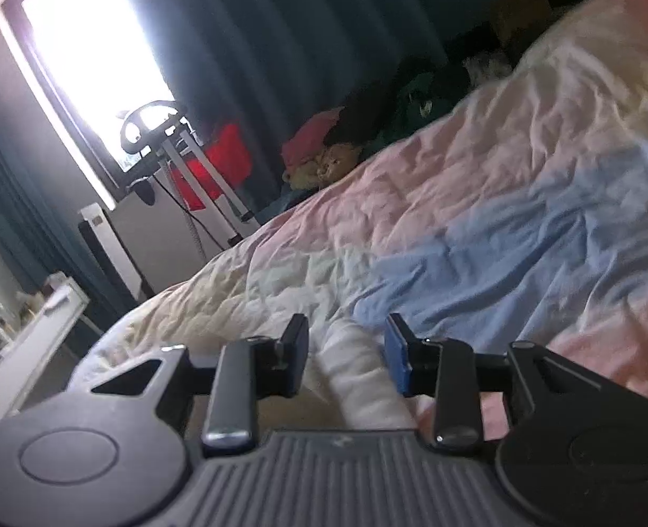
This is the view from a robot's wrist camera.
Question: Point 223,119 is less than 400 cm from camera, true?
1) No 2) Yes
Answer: 2) Yes

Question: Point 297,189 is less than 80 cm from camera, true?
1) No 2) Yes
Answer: 1) No

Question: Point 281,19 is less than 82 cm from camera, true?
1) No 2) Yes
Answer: 1) No

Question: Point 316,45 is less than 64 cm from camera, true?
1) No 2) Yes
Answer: 1) No

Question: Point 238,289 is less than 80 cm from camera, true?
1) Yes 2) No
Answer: 1) Yes

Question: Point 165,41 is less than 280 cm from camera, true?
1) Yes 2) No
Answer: 1) Yes

